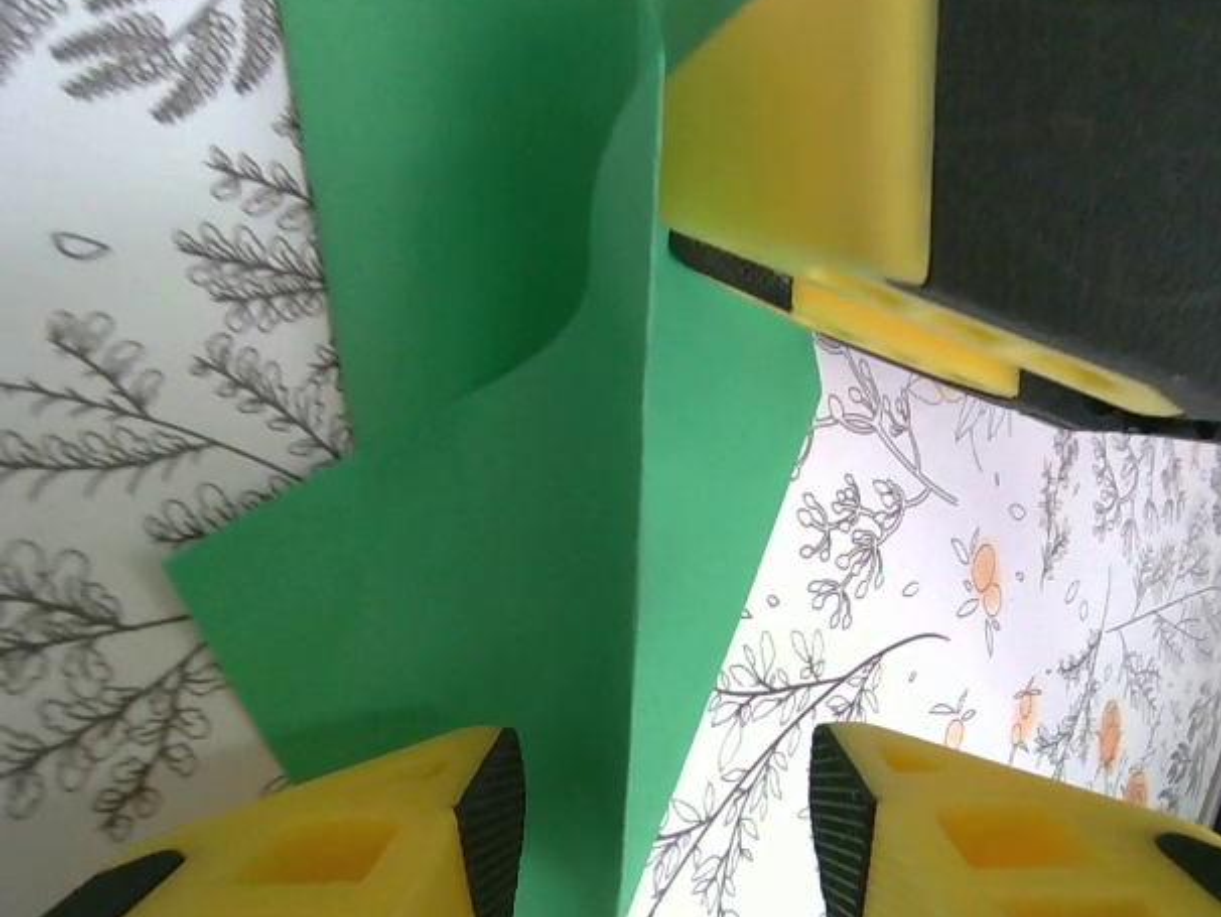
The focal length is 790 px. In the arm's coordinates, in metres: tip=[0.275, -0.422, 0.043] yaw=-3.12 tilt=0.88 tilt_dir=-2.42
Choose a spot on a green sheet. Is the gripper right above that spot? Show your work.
Green sheet: pixel (530, 555)
Where the gripper would land: (618, 743)
Gap right in the image: about -0.012 m
Gap up in the image: about 0.024 m
Image right, in the arm's axes = (cos(yaw), sin(yaw)) = (cos(-3.12), sin(-3.12)) = (-1.000, -0.022)
Image up, in the arm's axes = (-sin(yaw), cos(yaw)) = (0.022, -1.000)
Move = gap right * image right + gap up * image up = -0.012 * (-1.000, -0.022) + 0.024 * (0.022, -1.000) = (0.013, -0.024) m
Target = tip + move = (0.275, -0.422) + (0.013, -0.024) = (0.288, -0.446) m
Distance to move = sqrt(0.013^2 + (-0.024)^2) = 0.027 m
Lined up (within 0.02 m)? 0.027 >= 0.02, so no
